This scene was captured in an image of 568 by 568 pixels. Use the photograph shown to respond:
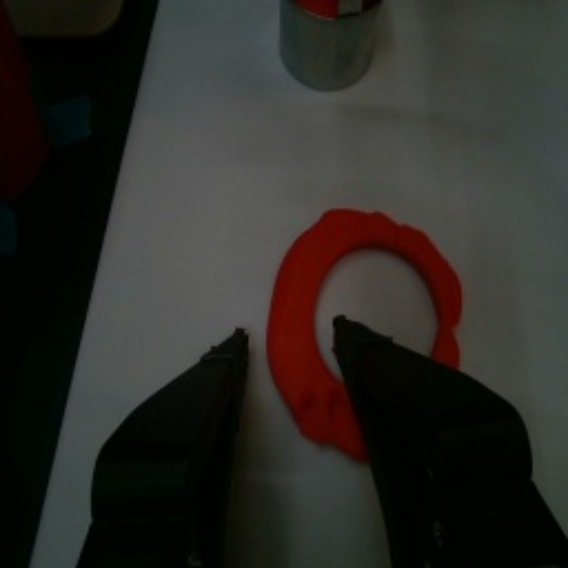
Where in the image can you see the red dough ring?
(376, 222)

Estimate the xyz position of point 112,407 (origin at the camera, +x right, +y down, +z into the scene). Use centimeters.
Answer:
(-6.9, 3.5, 13.6)

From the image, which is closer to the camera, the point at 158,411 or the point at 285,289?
the point at 158,411

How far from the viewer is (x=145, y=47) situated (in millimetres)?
190

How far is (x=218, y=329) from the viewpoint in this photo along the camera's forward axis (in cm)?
14.5

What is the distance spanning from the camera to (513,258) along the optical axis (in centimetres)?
15.6

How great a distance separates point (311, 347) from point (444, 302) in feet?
0.191

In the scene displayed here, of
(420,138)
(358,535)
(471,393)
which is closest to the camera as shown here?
(471,393)

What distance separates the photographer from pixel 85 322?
0.477ft

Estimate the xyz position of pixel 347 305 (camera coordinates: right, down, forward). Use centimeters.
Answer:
(2.6, 0.5, 14.8)

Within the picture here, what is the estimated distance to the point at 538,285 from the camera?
15.2 cm

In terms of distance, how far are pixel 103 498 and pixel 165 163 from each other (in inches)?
5.03

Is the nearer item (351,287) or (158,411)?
(158,411)

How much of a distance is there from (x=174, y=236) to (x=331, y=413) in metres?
0.090

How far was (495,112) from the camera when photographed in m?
0.179

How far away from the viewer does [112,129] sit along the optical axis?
6.87 inches

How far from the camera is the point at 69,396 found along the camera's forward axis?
13.7cm

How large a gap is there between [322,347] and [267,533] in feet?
0.183
